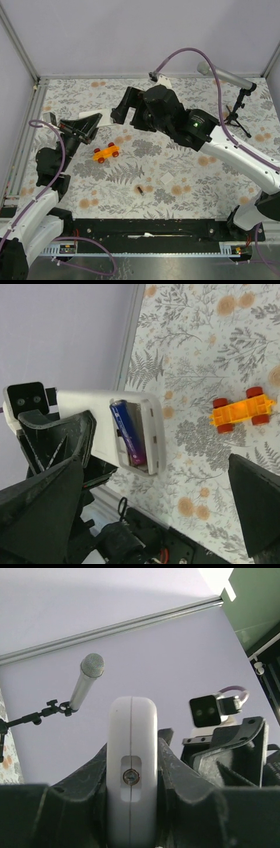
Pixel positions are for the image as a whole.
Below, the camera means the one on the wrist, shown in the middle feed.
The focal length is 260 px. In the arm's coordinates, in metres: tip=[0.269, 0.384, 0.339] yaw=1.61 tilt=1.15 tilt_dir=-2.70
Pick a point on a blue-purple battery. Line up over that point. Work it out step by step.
Blue-purple battery: at (127, 432)
Where the gripper would land: (161, 460)
Error right in the image: about -0.019 m
Error up in the image: about 0.018 m
Image right, in the arm's axes = (cos(yaw), sin(yaw)) = (cos(1.61), sin(1.61)) = (-0.039, 0.999)
Image up, in the arm's axes = (-sin(yaw), cos(yaw)) = (-0.999, -0.039)
Move = error right * image right + error up * image up = -0.019 * (-0.039, 0.999) + 0.018 * (-0.999, -0.039) = (-0.017, -0.020) m
Goal = tip + move = (0.269, 0.384) + (-0.017, -0.020) = (0.252, 0.364) m
Length of the move = sqrt((-0.017)^2 + (-0.020)^2) = 0.026 m
Lined up before the move (within 0.02 m)? 0.026 >= 0.02, so no
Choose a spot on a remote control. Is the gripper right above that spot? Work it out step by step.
Remote control: at (98, 424)
Where the gripper would land: (161, 460)
Error right in the image: about -0.055 m
Error up in the image: about 0.027 m
Image right, in the arm's axes = (cos(yaw), sin(yaw)) = (cos(1.61), sin(1.61)) = (-0.039, 0.999)
Image up, in the arm's axes = (-sin(yaw), cos(yaw)) = (-0.999, -0.039)
Move = error right * image right + error up * image up = -0.055 * (-0.039, 0.999) + 0.027 * (-0.999, -0.039) = (-0.025, -0.056) m
Goal = tip + move = (0.269, 0.384) + (-0.025, -0.056) = (0.244, 0.328) m
Length of the move = sqrt((-0.025)^2 + (-0.056)^2) = 0.061 m
Lined up (within 0.02 m)? 0.061 >= 0.02, so no
